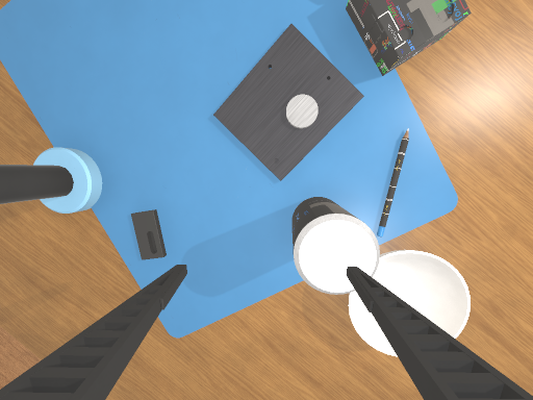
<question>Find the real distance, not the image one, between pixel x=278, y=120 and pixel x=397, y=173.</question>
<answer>around 16 cm</answer>
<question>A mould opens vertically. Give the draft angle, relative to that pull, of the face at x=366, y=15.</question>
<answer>around 0 deg</answer>
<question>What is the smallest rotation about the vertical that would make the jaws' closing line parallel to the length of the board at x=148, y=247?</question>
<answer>around 80 deg</answer>
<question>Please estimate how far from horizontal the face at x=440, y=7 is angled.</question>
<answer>around 0 deg</answer>
